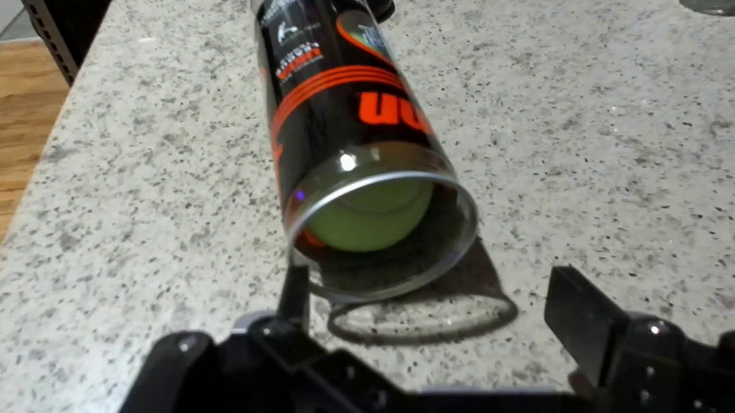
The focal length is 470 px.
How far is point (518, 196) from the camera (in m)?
0.245
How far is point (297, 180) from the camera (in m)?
0.173
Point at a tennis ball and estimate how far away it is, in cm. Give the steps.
Pixel: (365, 222)
Edge pixels: (314, 234), (429, 201)
Size in pixels = sqrt((429 - 314)^2 + (234 - 201)^2) = 120 px
Physical size: about 4.7 cm
Distance from the camera = focal length * physical size / size in pixels = 470 * 4.7 / 120 = 18.4 cm
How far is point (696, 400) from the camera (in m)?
0.115
